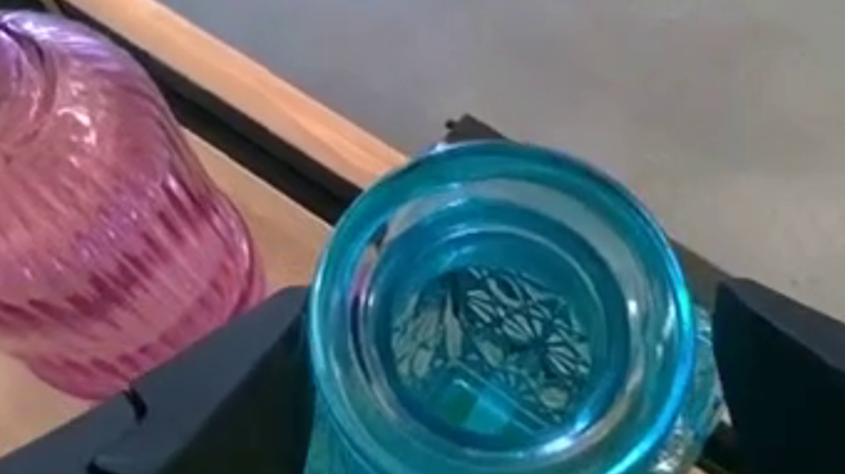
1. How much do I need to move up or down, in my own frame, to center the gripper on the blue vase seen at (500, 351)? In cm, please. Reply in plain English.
From the hand camera's perspective, the blue vase seen at (500, 351) is offset from the gripper centerline by 0.5 centimetres down.
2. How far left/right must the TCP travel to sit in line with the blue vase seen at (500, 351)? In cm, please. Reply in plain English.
The arm's lateral step to align the jaws with the blue vase seen at (500, 351) is 0.3 centimetres to the left.
